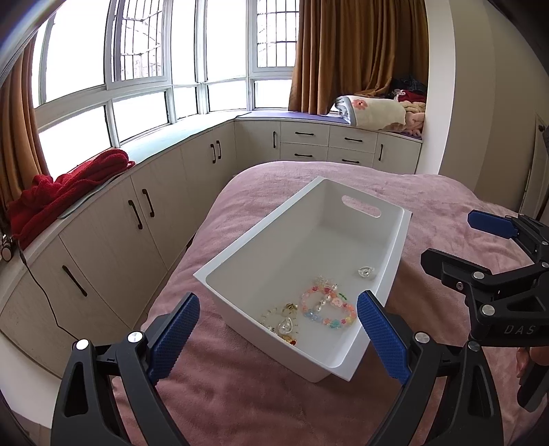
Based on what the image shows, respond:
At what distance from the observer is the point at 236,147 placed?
1.539 metres

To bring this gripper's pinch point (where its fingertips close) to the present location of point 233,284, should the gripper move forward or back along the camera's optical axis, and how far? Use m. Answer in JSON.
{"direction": "forward", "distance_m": 0.125}

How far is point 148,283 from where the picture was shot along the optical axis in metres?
0.784

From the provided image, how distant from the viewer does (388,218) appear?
13.18 inches

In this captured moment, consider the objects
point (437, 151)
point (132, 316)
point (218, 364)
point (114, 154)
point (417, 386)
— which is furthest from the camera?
point (437, 151)

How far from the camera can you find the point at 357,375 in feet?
0.683

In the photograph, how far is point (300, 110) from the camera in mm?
1680

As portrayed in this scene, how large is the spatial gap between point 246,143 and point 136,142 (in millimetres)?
825

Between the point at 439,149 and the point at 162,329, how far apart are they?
1.524m

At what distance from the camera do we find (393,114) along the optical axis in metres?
1.115

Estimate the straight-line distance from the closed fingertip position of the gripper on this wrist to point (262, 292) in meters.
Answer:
0.187

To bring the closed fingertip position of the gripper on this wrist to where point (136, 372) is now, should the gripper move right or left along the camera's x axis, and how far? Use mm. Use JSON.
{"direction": "left", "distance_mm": 48}

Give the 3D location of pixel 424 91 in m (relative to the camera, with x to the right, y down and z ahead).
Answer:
(1.164, -1.147, 1.044)

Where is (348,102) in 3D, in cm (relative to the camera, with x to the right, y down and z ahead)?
(49.7, -93.0, 118.9)

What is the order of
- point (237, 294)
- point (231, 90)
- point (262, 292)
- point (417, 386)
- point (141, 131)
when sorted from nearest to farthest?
point (417, 386) < point (237, 294) < point (262, 292) < point (141, 131) < point (231, 90)

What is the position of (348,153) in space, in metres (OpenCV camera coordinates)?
(0.526, -0.609, 1.405)

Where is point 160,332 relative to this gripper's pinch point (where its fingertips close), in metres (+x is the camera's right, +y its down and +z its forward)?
(-0.050, 0.006, -0.057)

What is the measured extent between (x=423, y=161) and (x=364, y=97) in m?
0.676

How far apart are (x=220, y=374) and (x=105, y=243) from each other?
2.017 feet

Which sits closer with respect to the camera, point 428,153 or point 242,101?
point 428,153

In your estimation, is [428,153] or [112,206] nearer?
[112,206]

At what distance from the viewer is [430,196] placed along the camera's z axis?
485 millimetres

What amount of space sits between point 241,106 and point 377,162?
147.6 cm

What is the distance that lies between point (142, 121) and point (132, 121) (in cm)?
11.2

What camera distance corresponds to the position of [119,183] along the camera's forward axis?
562mm

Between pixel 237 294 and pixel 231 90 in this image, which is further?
pixel 231 90

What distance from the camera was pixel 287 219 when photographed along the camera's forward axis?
1.015ft
